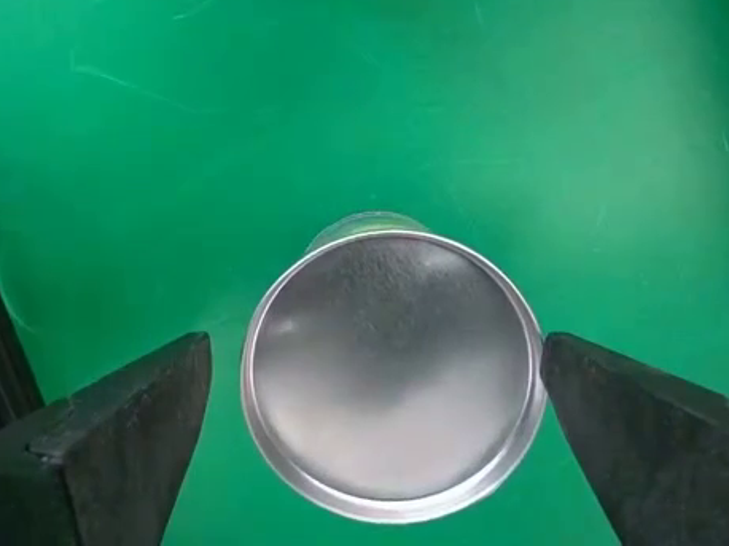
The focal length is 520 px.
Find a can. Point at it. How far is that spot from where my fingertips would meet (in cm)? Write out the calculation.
Where the fingertips would meet: pixel (381, 354), depth ≈ 11.0 cm
Can: pixel (395, 392), depth ≈ 12.3 cm
Ahead = object depth − fingertip depth = 12.3 − 11.0 = 1.3 cm
Right of the fingertips ≈ 0.5 cm
Down from the fingertips ≈ 1.1 cm
Straight-line distance = √(ahead² + right² + down²) = √(1.3² + 0.5² + 1.1²) = 1.8 cm
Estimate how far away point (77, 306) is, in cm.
21.4
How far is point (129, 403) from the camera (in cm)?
7.2
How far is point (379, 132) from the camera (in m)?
0.20
